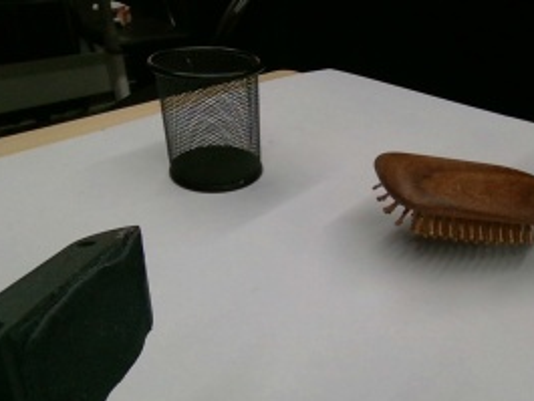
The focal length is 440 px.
The cup sits, compared with the wooden hairbrush, to the left in the photo.
In image terms, the vertical direction the cup must move to reach the wooden hairbrush is down.
